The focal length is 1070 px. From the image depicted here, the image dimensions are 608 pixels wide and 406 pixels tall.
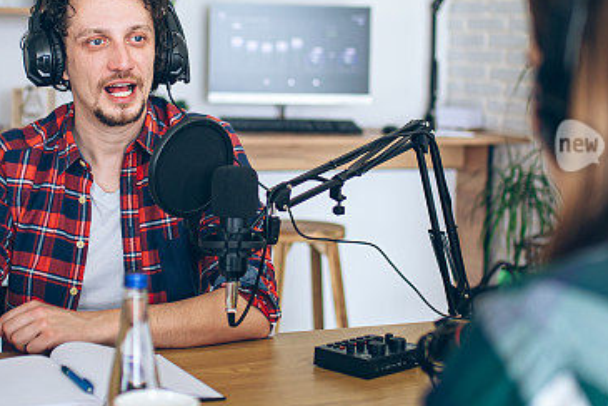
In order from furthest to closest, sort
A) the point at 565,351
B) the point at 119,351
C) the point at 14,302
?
1. the point at 14,302
2. the point at 119,351
3. the point at 565,351

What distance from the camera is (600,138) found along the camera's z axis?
2.71ft

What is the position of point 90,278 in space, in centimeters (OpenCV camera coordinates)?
(-40, 14, 198)

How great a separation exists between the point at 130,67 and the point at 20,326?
0.62 meters

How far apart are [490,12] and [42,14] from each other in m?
2.74

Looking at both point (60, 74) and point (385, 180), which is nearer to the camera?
point (60, 74)

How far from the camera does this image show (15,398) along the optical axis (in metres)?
1.38

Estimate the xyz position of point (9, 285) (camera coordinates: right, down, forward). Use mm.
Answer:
(-547, 153, 1976)

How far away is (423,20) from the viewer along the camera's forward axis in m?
4.65

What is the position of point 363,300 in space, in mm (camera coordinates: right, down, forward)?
(251, 409, 4563)

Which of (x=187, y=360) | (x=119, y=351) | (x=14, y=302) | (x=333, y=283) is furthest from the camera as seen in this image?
(x=333, y=283)

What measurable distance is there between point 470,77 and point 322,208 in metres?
0.85

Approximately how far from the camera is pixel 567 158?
861mm

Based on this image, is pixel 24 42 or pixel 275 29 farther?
pixel 275 29

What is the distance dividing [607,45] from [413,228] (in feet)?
12.5

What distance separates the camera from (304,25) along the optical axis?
418 cm

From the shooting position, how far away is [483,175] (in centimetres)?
436

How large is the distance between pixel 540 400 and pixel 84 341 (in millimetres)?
1056

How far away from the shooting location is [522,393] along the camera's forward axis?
74 centimetres

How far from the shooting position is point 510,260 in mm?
4224

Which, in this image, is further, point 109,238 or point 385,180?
point 385,180

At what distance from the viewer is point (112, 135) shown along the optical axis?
2.08 meters

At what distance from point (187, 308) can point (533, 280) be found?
106cm
